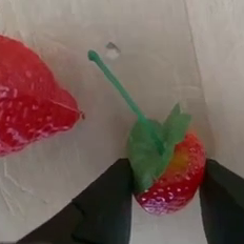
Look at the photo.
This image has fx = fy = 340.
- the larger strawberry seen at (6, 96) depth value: 3.2 in
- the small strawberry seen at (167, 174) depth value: 3.7 in
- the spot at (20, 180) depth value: 4.5 in
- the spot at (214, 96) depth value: 4.2 in
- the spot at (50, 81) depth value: 3.6 in
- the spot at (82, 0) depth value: 4.0 in
